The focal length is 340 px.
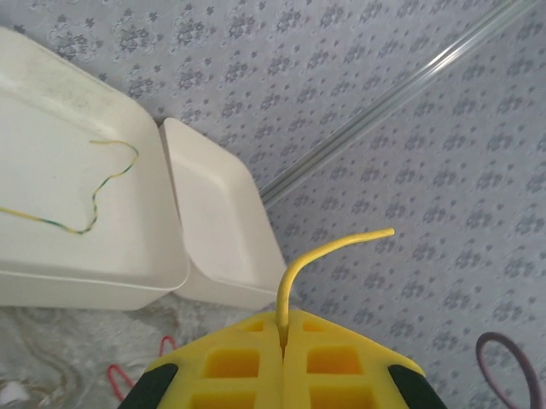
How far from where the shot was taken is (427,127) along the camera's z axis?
0.801m

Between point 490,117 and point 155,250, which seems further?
point 490,117

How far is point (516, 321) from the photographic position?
621mm

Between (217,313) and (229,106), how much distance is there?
408 millimetres

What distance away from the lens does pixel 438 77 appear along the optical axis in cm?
81.5

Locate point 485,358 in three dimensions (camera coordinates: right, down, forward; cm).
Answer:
(40.0, 29.4, 63.4)

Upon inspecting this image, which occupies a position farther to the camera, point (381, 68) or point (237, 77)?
point (381, 68)

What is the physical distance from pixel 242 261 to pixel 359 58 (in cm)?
50.1

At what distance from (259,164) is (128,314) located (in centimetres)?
54.9

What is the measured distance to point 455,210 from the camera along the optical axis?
726 mm

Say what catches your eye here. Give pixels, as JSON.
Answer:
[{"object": "plain yellow cable", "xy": [328, 249]}]

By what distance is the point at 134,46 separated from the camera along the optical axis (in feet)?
1.702

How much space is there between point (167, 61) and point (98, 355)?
0.453m

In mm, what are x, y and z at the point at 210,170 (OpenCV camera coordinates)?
(-156, -80, 780)

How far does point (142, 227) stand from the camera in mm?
498

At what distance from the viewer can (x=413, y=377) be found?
2.35 inches

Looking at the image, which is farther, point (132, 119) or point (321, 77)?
point (321, 77)

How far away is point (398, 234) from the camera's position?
0.779 metres
